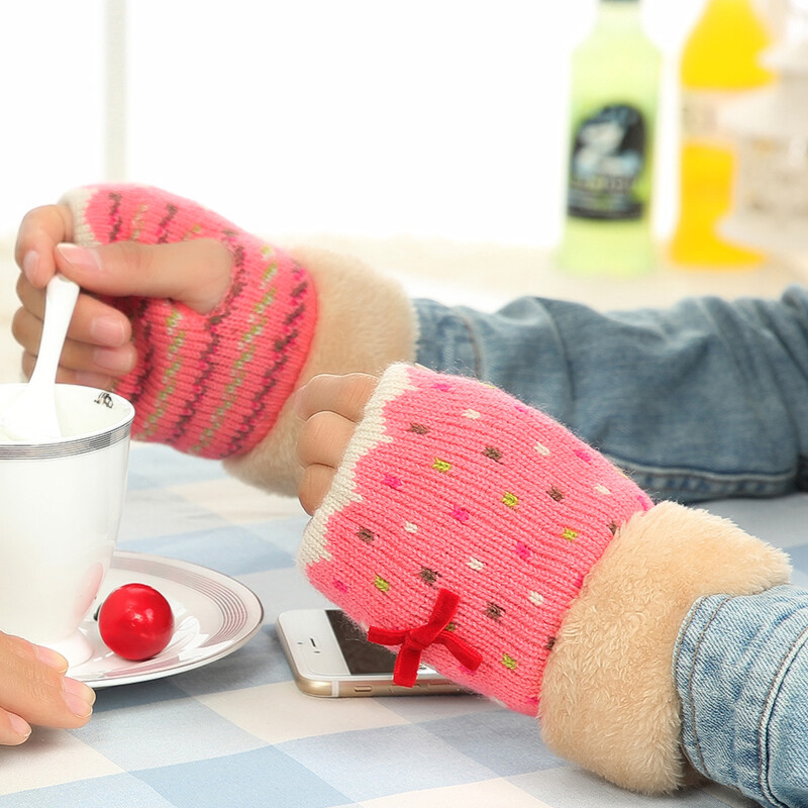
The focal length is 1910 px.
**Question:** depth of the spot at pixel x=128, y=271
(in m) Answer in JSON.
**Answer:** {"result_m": 0.791}

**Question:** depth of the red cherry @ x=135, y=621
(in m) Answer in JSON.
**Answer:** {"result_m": 0.663}

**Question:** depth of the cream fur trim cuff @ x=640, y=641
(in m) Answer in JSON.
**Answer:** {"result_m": 0.627}

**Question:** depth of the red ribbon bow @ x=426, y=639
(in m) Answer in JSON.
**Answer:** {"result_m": 0.643}

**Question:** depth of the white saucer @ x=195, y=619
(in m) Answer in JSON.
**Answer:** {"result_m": 0.701}

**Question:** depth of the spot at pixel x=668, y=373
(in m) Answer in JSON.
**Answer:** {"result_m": 0.916}

